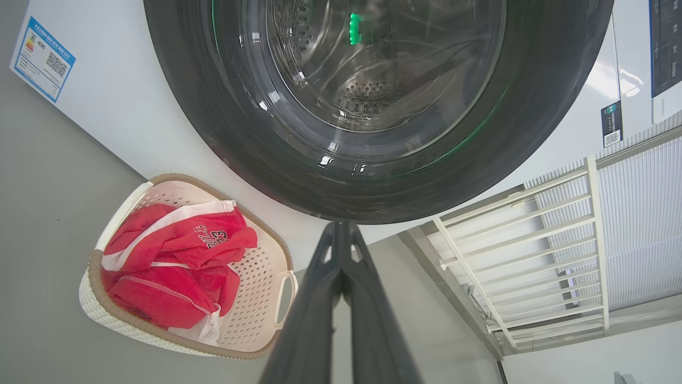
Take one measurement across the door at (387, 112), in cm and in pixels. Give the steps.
Physical size ≈ 45.5 cm
Edge pixels: (184, 112), (566, 112)
Apparent size = 566 - 184 = 382 px
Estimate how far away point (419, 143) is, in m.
0.36
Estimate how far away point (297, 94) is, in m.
0.38
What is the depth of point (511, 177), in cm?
38.7
